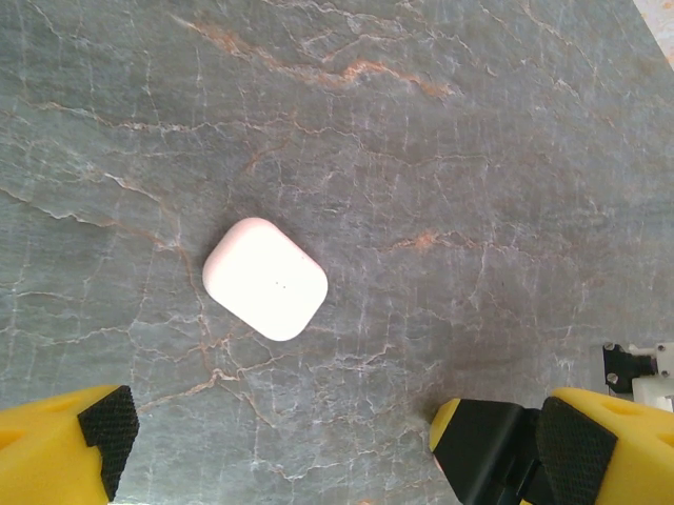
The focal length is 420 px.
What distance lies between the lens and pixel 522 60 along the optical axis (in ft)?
1.06

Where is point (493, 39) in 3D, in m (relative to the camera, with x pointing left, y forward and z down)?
(-0.120, 0.304, -0.159)

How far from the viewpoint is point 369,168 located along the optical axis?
0.25m

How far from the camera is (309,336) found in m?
0.23

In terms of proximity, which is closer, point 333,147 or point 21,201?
point 21,201

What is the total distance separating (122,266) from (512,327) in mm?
280

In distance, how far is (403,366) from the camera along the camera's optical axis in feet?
0.87

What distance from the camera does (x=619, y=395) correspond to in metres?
0.23

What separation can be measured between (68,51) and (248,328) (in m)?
0.14

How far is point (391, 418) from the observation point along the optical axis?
26.1 centimetres

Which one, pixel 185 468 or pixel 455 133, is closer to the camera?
pixel 185 468

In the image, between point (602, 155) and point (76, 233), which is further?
point (602, 155)

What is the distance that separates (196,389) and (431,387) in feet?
0.52

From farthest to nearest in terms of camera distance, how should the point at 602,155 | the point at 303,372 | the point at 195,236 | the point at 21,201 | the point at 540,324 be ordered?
the point at 602,155
the point at 540,324
the point at 303,372
the point at 195,236
the point at 21,201

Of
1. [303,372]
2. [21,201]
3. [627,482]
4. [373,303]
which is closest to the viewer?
[627,482]

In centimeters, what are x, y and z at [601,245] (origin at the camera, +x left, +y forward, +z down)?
(-26.1, 39.6, -0.8)

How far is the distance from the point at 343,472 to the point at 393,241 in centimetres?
14.1

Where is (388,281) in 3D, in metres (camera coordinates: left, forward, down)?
(-0.035, 0.257, 0.017)

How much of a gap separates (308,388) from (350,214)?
0.10 meters

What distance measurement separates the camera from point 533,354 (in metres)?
0.34

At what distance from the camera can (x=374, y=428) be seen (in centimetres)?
25.4

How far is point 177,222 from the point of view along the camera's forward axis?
190 mm

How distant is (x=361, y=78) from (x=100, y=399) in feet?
0.71
